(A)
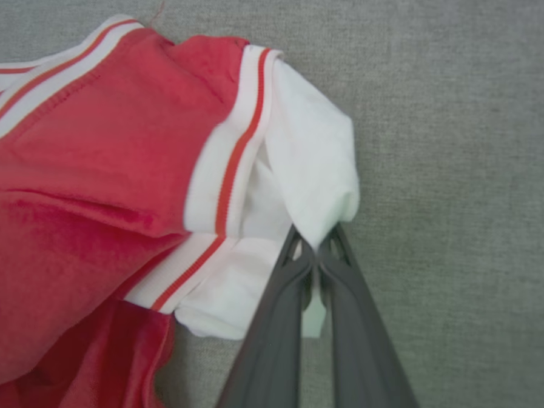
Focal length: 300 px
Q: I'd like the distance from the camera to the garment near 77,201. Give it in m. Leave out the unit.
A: 0.113
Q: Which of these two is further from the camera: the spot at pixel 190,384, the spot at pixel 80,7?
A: spot at pixel 80,7
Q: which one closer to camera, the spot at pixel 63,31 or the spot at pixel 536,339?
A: spot at pixel 536,339
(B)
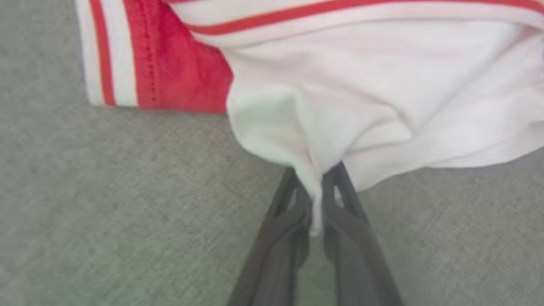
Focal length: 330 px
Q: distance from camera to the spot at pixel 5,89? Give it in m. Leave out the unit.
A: 0.149
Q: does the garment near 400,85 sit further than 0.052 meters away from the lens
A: Yes.
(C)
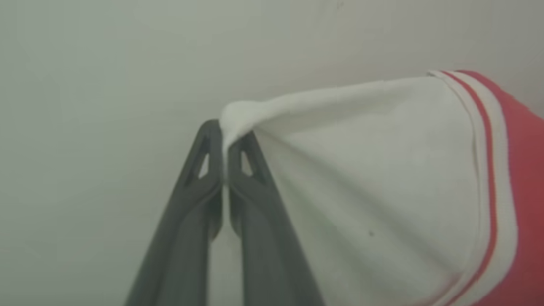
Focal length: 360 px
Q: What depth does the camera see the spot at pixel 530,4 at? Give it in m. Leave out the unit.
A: 0.254
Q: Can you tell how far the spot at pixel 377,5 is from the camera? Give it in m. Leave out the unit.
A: 0.250
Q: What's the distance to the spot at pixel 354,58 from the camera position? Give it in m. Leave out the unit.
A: 0.269
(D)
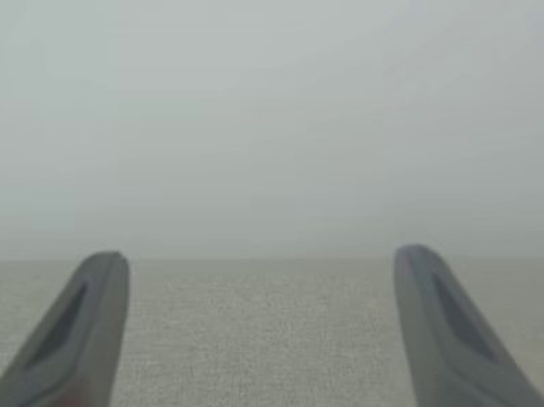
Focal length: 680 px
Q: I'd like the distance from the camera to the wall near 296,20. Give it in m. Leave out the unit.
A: 0.585
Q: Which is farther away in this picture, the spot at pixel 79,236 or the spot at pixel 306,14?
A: spot at pixel 79,236
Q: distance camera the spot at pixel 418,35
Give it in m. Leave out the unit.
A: 0.587
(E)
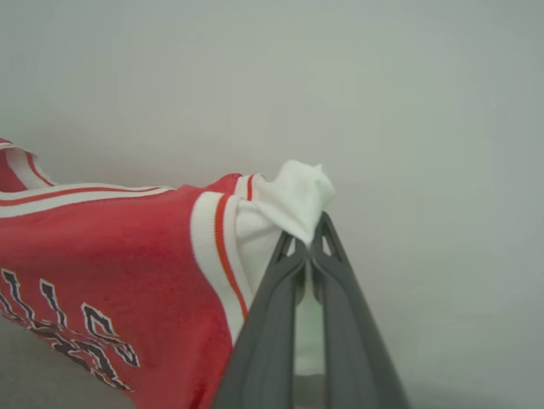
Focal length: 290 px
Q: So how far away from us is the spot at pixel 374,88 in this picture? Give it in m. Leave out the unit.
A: 0.216
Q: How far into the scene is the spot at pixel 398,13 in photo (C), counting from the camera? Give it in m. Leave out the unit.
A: 0.253
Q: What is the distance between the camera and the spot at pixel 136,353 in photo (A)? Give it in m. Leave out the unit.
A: 0.132
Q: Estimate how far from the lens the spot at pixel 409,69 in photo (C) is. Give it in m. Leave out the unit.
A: 0.275
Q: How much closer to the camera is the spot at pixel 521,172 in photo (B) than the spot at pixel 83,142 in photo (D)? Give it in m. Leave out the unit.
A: 0.510
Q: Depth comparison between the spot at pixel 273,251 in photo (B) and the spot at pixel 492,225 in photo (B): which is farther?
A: spot at pixel 492,225 in photo (B)
